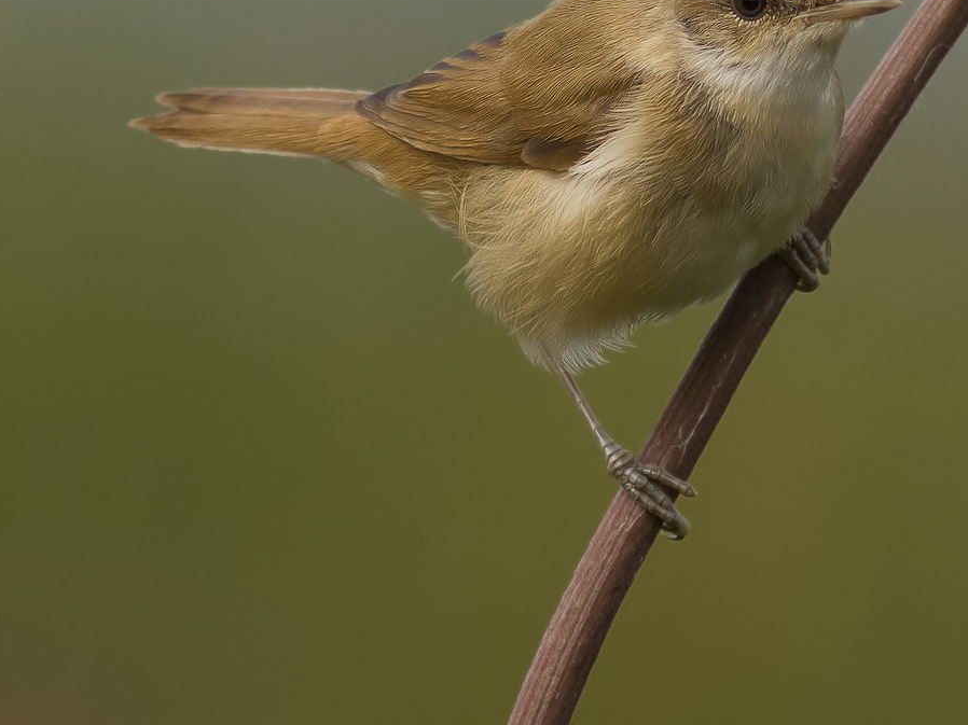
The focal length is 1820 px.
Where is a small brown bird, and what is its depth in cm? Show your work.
Position in the image: (600, 147)
Opposite edges: (137, 124), (838, 96)
Size in the image = sqrt((838 - 137)**2 + (124 - 96)**2) = 702 px
True size ~ 10.8 cm
Distance = focal length * true size / size in the image = 1820 * 10.8 / 702 = 28.0 cm
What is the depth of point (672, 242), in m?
0.268
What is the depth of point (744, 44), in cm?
27.3
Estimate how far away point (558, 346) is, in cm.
29.7
